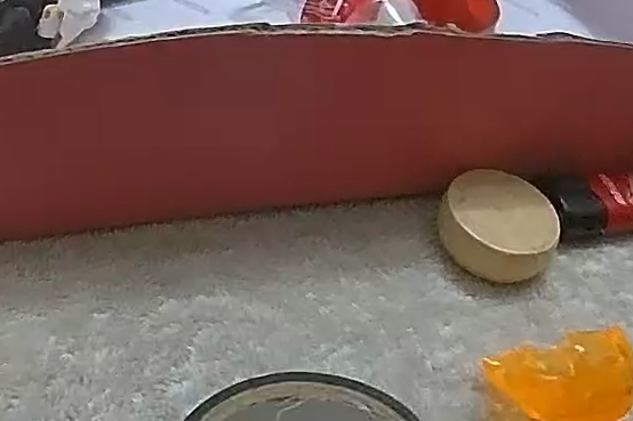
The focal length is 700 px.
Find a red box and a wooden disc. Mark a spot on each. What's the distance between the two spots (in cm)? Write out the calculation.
Red box: at (617, 59), depth ~ 15.5 cm
Wooden disc: at (497, 224), depth ~ 16.1 cm
Offset across the image ~ 5.3 cm
Depth offset = 16.1 - 15.5 = 0.6 cm
Total distance = sqrt(offset across the image**2 + depth offset**2) = sqrt(5.3**2 + 0.6**2) = 5.3 cm
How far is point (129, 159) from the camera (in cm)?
14.4
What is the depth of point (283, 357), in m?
0.144
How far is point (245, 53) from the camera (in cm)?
13.0
